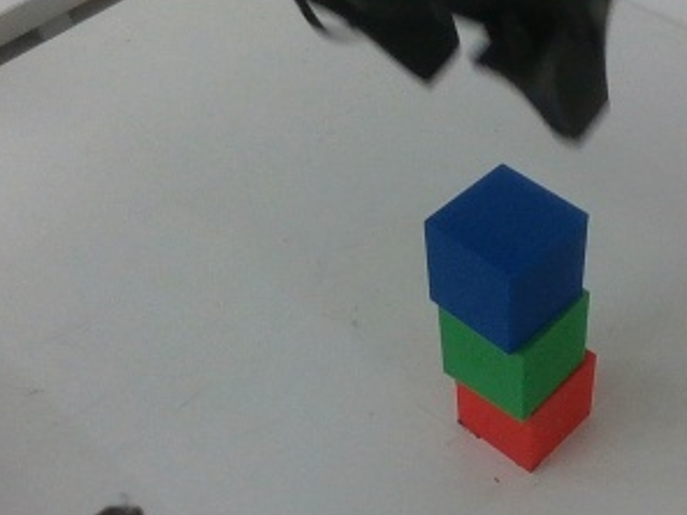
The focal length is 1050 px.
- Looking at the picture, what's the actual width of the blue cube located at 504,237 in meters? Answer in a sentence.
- My estimate is 0.071 m.
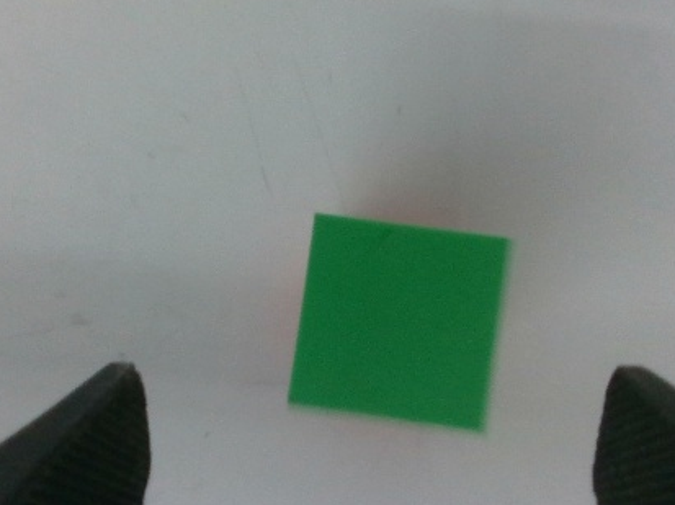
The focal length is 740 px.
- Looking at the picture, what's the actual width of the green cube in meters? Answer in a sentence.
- My estimate is 0.044 m.
